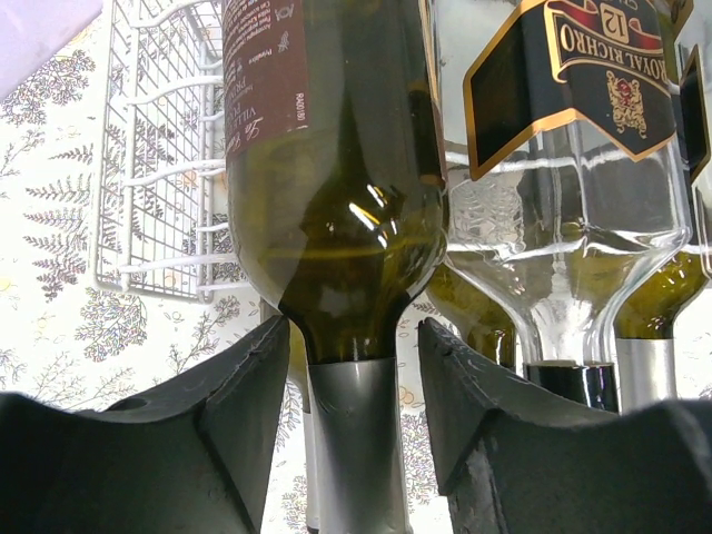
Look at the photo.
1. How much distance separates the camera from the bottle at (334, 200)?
about 11.7 cm
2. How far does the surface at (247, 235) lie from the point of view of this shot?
about 12.7 cm
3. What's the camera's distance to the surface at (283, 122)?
about 11.9 cm
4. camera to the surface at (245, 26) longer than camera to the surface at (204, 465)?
yes
